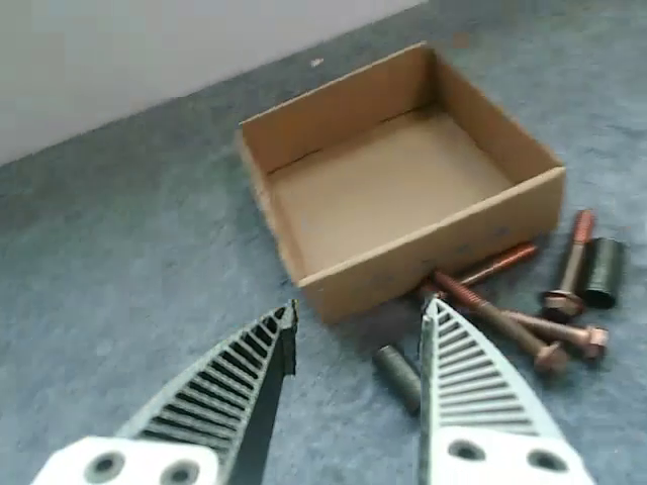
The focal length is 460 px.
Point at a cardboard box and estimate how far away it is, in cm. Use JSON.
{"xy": [391, 174], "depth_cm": 32.4}
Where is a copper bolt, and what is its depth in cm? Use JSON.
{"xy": [549, 358], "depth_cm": 21.8}
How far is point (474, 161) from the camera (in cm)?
31.2
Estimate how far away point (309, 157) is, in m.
0.35
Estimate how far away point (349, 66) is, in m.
0.41
